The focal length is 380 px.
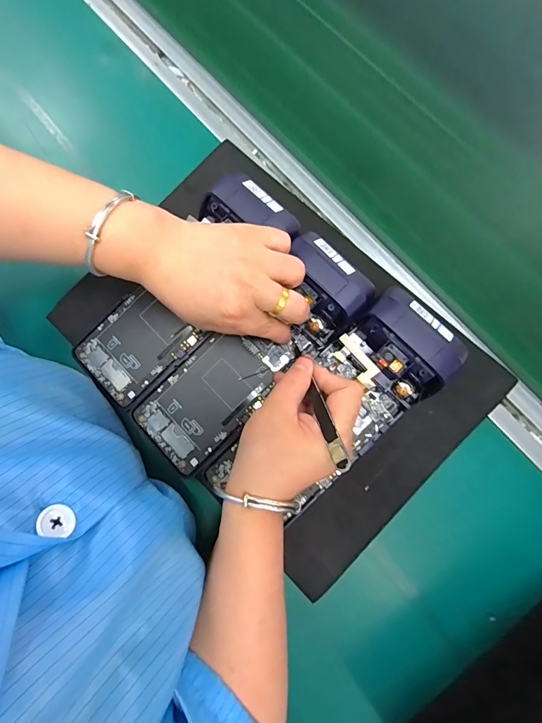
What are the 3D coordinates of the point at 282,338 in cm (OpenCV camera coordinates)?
(0.6, -2.1, 30.7)

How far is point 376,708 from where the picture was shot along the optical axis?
339 mm

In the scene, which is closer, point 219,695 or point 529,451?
point 219,695

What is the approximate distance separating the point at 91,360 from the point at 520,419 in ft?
1.281

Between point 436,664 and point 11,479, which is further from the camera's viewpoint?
point 436,664

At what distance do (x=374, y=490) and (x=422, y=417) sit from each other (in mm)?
75

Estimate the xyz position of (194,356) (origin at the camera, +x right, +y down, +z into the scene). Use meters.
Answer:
(-0.071, -0.007, 0.335)

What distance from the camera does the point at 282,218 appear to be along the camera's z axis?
314mm

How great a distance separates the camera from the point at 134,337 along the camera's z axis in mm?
336

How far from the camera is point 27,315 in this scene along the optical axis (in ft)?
1.108

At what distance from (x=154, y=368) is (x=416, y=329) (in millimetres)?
220

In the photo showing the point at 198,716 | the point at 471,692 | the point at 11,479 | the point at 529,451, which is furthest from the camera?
the point at 529,451

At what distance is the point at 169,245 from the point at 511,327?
1.032 feet

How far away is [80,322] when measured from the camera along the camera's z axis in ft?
1.171

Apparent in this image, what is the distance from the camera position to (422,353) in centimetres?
29.7

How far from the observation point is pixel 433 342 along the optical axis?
0.298 meters

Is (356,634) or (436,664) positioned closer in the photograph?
(436,664)

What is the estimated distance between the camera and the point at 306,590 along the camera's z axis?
32.5 cm

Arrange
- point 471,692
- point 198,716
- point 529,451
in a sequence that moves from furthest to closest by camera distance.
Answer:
1. point 529,451
2. point 471,692
3. point 198,716

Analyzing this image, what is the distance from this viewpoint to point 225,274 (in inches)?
10.17

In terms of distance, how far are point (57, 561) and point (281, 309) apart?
20.1cm

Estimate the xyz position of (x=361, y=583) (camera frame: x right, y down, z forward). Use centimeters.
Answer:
(8.6, 21.9, 40.5)

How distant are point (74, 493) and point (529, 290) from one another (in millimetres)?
416
